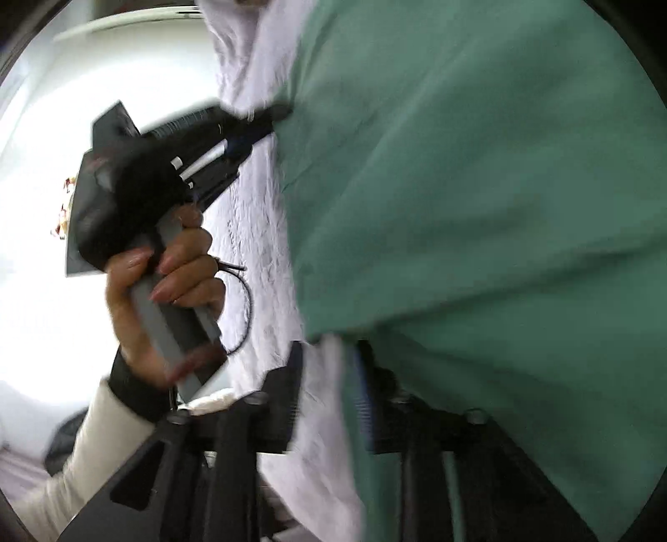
Relative to the camera, the point at 244,297 sits at a depth of 24.9 cm.
The camera's distance to the point at 259,362 comes out to 22.7 cm.
The point at 269,285 lies at roughly 18.4 cm from the camera.
Relative to the point at 271,358, the point at 258,366 is further back by 3.9 cm.
The point at 279,341 sits 17.1 cm from the camera.
